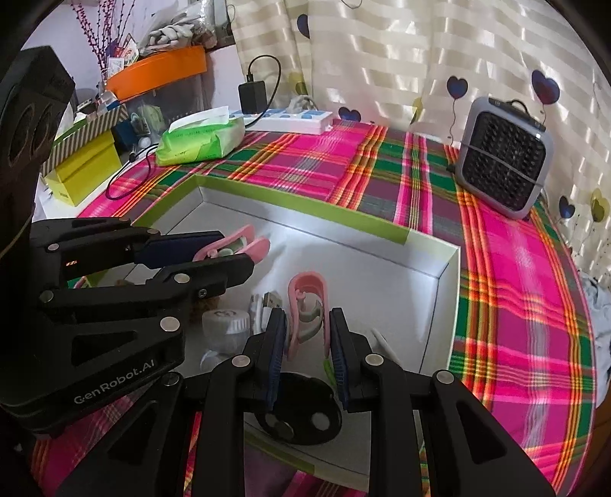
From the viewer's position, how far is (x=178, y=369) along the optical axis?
0.392ft

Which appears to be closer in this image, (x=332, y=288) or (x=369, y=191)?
(x=332, y=288)

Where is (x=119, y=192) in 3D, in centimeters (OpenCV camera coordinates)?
(-29.6, -10.2, 28.0)

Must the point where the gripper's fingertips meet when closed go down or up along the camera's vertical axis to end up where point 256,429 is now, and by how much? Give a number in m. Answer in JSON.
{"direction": "down", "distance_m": 0.057}

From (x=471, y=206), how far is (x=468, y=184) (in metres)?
0.032

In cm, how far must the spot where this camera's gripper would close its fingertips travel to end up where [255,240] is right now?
5.5

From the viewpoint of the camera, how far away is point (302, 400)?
86 mm

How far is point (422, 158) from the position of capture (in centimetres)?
29.9

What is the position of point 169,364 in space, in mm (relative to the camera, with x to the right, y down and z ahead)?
(-46, 37, 65)

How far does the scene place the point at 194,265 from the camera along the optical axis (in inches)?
3.97

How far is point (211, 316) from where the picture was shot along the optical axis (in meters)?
0.117

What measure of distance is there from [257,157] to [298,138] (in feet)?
0.280

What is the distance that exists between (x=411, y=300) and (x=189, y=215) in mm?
216

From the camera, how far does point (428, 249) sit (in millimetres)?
142

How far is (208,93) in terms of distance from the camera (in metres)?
0.472

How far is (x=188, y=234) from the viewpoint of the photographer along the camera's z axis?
0.408ft

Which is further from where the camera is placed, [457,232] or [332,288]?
[457,232]

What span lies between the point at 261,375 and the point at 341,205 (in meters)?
0.181

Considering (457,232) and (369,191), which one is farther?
(369,191)

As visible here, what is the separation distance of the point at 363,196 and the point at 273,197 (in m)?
0.100

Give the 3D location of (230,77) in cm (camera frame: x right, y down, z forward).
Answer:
(-18.2, -43.9, 43.4)

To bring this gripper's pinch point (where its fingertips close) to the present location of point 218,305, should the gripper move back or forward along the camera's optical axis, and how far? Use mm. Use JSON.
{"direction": "forward", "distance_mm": 22}

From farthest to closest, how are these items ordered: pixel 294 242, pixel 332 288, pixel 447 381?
pixel 294 242 > pixel 332 288 > pixel 447 381

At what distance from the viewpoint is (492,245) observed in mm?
180

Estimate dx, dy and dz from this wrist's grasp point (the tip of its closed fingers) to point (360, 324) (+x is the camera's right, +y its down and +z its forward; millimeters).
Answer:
(34, 6, 11)

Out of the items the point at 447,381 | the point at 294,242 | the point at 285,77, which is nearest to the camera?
the point at 447,381

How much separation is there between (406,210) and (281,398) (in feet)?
0.661
